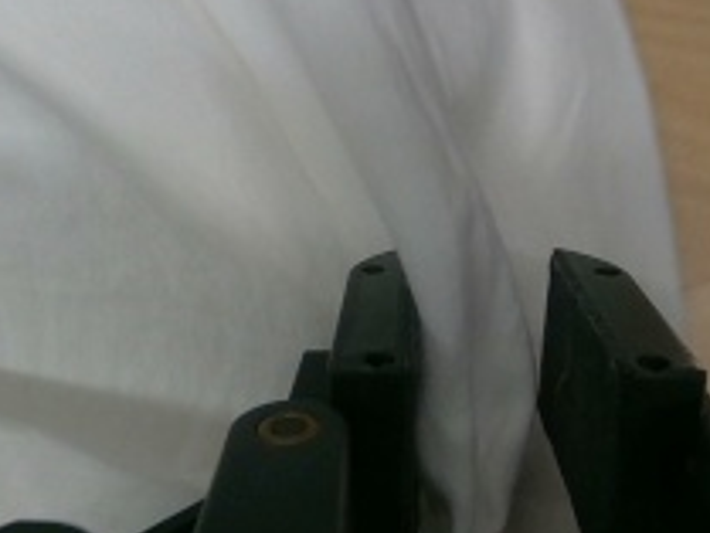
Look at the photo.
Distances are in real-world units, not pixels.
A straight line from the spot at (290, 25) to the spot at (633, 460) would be 9.0cm long.
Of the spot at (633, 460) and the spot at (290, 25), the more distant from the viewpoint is the spot at (290, 25).
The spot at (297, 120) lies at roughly 12.0cm from the camera.
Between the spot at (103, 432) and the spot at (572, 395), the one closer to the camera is the spot at (572, 395).
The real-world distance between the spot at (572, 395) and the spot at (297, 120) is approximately 6.3cm.
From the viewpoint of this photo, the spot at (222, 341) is 10.8cm away.
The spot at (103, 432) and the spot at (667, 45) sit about 12.2cm from each other.
